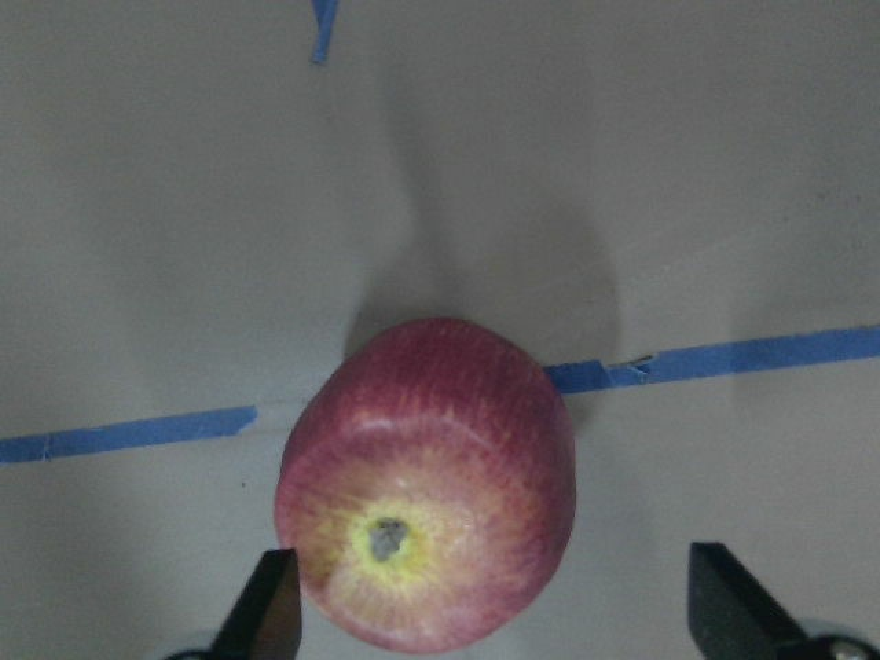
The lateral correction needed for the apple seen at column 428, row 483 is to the left.
